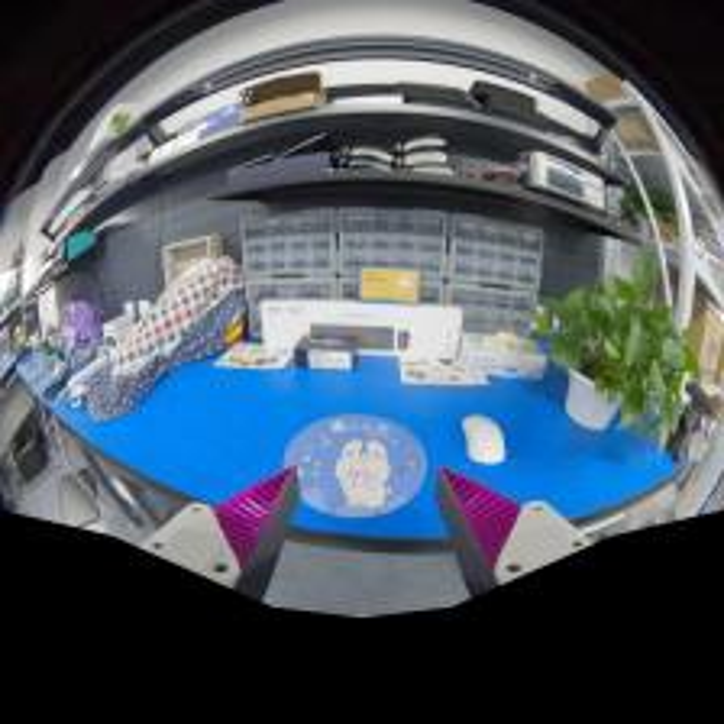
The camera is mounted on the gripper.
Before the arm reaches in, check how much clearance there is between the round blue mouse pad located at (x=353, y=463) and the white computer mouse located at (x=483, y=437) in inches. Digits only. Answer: 2.6
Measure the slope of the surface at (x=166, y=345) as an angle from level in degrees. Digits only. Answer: 82
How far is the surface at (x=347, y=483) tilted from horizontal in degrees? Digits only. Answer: 1
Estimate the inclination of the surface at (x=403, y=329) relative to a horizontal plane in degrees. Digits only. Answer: 88
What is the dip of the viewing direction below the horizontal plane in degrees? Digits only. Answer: 26
